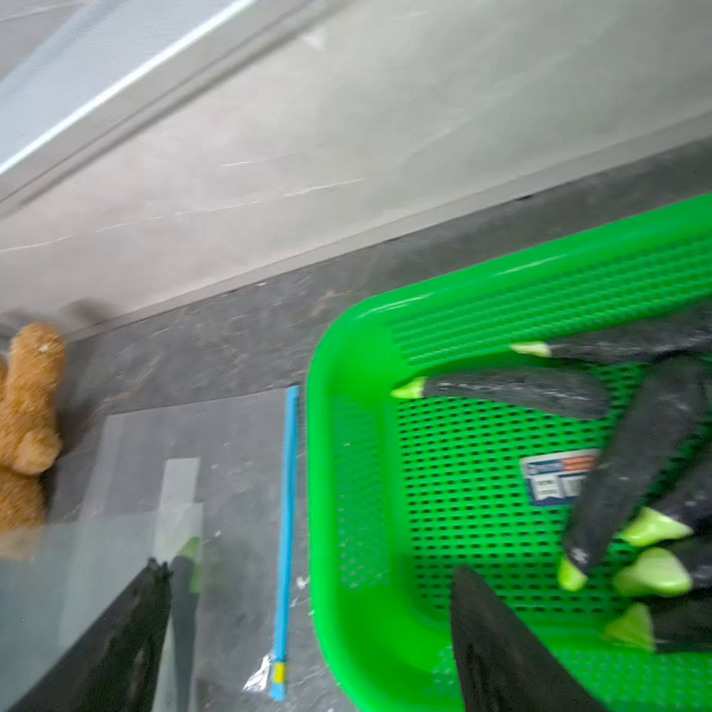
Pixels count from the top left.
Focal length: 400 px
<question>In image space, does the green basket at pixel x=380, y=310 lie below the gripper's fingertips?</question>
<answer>No</answer>
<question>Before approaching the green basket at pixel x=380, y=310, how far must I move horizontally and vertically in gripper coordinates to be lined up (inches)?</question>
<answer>Right: 2.0 inches, down: 0.9 inches</answer>
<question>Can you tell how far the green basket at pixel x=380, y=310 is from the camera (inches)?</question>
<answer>12.5 inches</answer>
